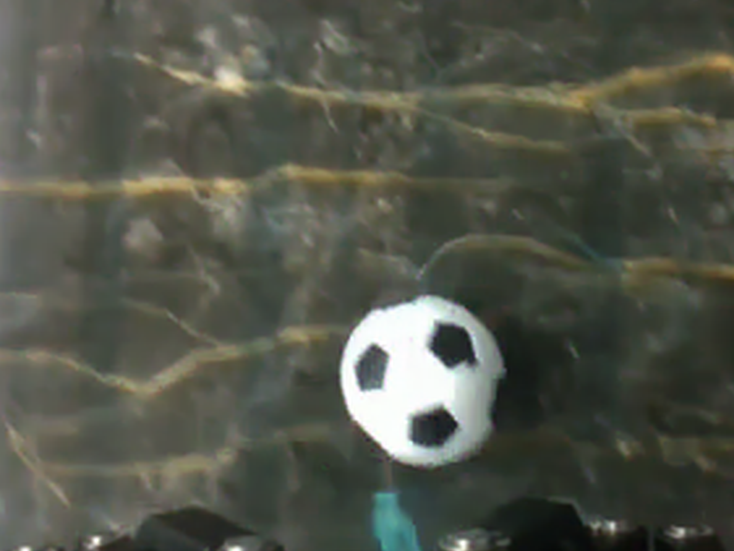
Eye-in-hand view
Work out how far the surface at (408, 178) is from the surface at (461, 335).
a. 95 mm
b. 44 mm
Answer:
b. 44 mm
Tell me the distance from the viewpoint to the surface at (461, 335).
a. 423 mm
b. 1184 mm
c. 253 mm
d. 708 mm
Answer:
c. 253 mm
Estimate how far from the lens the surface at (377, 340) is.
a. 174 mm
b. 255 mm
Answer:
b. 255 mm
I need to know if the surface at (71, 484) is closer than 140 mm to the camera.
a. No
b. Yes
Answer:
a. No
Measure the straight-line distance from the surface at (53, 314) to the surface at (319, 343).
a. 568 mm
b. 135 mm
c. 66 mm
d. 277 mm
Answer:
c. 66 mm
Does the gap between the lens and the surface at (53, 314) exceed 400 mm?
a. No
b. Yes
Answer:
a. No
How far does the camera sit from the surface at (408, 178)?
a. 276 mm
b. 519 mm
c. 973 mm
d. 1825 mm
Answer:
a. 276 mm
